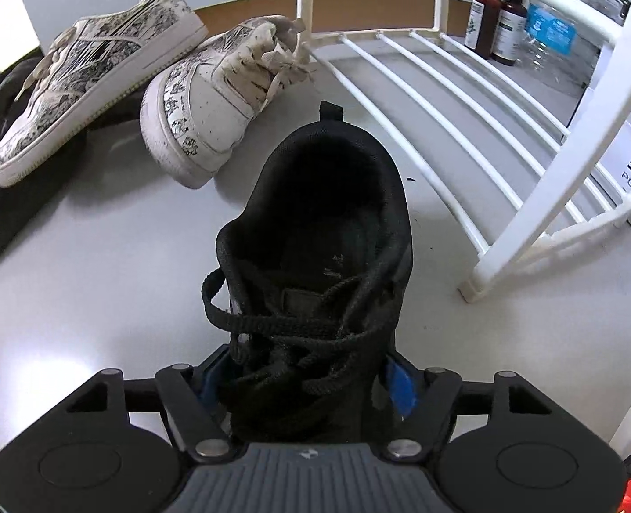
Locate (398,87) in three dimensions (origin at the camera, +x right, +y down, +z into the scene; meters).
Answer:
(0.116, -0.236, 0.399)

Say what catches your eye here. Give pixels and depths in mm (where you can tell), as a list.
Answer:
- white slatted rack [446, 92]: 397 mm
- black lace-up sneaker [323, 251]

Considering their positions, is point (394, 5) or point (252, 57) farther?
point (394, 5)

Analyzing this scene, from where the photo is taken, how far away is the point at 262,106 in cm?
29.5

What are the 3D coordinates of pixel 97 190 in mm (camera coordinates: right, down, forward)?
(-259, -83, 320)

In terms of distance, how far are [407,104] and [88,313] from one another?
43.1 cm

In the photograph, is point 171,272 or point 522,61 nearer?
point 171,272

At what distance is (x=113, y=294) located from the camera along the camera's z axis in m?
0.250

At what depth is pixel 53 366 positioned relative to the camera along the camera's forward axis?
0.214m

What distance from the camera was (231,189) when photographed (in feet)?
1.000

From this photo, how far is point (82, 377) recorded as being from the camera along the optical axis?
0.210m

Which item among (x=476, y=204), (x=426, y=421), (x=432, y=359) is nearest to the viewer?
(x=426, y=421)

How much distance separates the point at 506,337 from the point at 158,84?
367 millimetres

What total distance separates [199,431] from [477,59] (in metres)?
0.600

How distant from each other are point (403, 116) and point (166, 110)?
273mm

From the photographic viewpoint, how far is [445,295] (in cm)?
24.5

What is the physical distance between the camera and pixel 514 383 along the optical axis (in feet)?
0.243

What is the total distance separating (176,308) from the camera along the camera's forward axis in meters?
0.243
